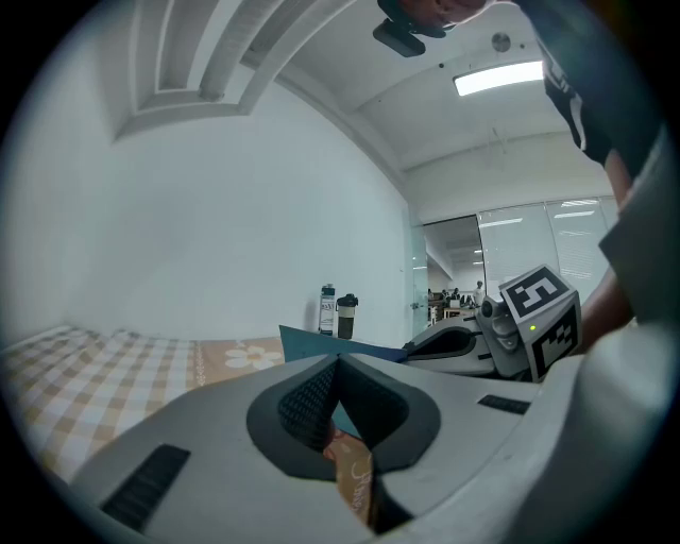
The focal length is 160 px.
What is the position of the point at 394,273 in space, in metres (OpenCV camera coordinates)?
(0.585, 0.025, 1.689)

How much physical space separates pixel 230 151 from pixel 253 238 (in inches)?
17.57

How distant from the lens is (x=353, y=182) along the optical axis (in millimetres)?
1241

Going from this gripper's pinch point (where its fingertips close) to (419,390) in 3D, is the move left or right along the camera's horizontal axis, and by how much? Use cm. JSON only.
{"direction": "right", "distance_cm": 2.4}

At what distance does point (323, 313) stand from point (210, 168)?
2.806ft

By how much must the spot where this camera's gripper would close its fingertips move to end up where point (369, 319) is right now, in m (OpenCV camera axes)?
(0.223, 0.339, 1.155)

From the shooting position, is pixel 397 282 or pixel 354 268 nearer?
pixel 354 268

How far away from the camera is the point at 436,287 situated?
488.4cm

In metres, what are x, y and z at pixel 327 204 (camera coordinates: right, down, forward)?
(-0.086, -0.437, 0.998)

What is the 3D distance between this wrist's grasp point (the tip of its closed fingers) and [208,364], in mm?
447

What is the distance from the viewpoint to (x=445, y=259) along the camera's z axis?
430.5cm

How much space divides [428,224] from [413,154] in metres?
1.334

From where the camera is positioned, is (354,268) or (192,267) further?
(354,268)

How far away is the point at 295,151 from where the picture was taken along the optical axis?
2.710 ft

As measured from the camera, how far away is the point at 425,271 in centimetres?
243.5

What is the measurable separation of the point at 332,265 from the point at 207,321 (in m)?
0.710

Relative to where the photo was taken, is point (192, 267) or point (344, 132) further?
point (344, 132)

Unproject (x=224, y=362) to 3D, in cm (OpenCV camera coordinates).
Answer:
(-31.7, 25.0, 34.6)

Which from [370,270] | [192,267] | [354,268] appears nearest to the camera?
[192,267]

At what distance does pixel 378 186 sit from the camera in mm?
1596

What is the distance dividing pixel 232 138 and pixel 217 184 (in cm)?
27.9

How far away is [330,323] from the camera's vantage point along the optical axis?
792 millimetres

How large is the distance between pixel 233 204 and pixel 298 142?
619mm

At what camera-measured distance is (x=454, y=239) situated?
3494 millimetres

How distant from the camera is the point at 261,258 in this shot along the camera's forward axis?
0.668 m

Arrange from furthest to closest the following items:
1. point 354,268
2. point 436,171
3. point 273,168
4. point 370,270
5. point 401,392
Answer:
point 436,171 → point 370,270 → point 354,268 → point 273,168 → point 401,392

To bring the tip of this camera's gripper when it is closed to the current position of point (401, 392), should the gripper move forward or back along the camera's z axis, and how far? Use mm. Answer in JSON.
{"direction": "back", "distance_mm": 56}
